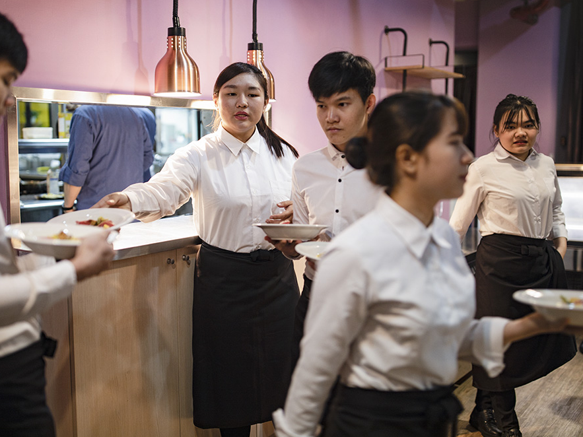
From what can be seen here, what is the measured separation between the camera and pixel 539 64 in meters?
7.25

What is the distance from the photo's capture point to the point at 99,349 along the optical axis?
7.13ft

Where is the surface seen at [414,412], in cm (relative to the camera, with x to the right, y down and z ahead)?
(25, 39, 124)

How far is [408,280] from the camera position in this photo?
3.93 ft

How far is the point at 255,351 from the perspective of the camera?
2486mm

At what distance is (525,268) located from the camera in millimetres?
2711

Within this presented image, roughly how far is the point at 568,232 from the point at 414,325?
4.67m

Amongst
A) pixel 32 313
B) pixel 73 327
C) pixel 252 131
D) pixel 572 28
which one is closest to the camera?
pixel 32 313

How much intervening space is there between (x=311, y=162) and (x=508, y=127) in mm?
1128

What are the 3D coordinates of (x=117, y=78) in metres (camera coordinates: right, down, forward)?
(-0.79, -0.63, 2.73)

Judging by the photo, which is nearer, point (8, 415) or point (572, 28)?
point (8, 415)

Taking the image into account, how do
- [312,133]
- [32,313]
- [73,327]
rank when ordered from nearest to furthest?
[32,313]
[73,327]
[312,133]

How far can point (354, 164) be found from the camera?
1453 mm

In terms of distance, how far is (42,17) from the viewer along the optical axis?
2.37m

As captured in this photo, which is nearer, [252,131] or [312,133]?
[252,131]

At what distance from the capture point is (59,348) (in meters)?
2.05

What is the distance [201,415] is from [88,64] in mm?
1555

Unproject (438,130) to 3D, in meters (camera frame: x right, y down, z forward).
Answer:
(0.29, -0.18, 1.21)

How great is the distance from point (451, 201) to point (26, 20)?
4522mm

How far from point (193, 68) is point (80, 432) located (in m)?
1.57

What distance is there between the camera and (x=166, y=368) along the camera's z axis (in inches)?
96.9

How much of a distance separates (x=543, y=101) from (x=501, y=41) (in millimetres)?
898

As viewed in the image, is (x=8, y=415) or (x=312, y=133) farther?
(x=312, y=133)
